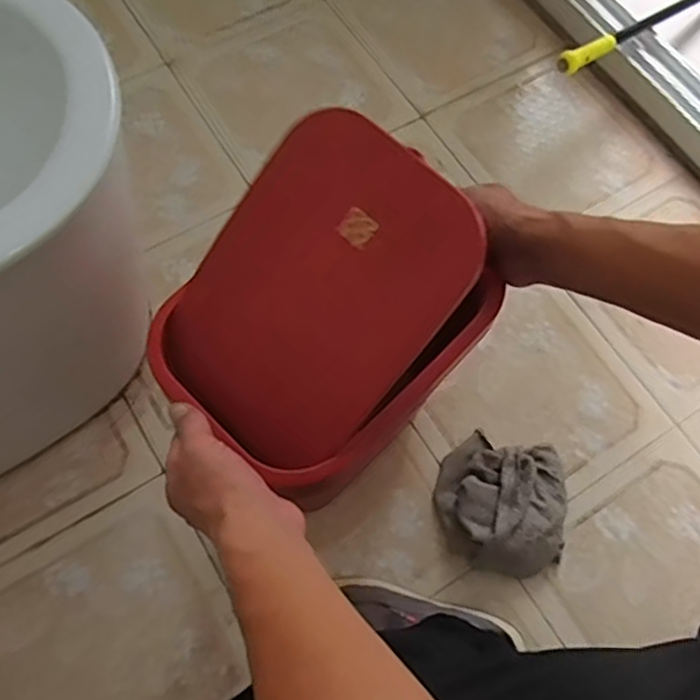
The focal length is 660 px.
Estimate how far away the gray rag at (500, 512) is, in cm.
81.4
